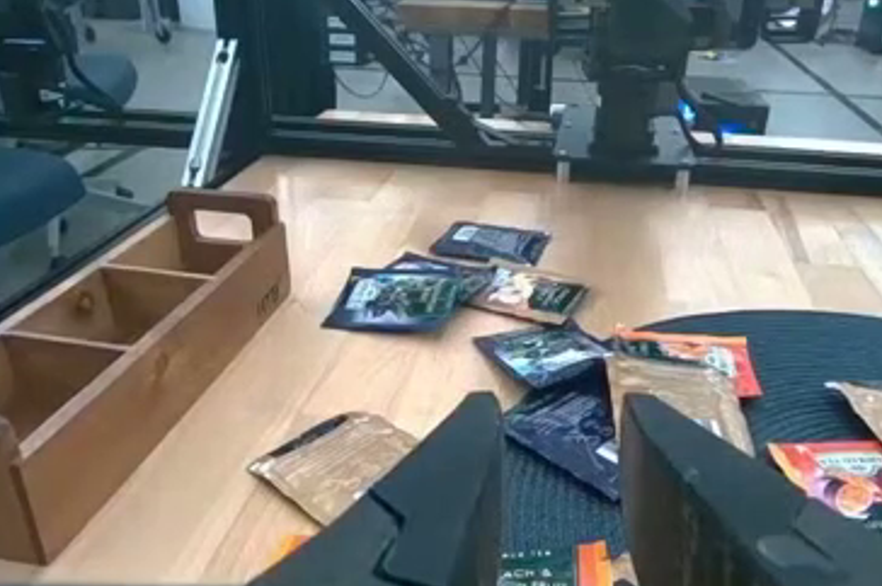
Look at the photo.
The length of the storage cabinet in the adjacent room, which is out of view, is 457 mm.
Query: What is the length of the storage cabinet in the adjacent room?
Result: The storage cabinet in the adjacent room is 457 mm long.
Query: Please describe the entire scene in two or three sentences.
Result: Several tea sachets in dark blue, tan and orange packaging are scattered across a light wooden tabletop and a dark round woven mat. A wooden box with compartments and a cut-out handle stands on the left, and two dark gripper fingers extend into view from the bottom. Behind the table are a dark metal frame, robotic equipment and blue chair seats.
Query: from the fingertips, is the sachets at (669, 371) under 20 centimetres away
Result: No.
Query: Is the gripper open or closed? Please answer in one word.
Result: Open
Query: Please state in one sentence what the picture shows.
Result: The picture shows a gripper above a wooden table on which assorted sachets lie near a compartmented wooden box and a dark round mat.
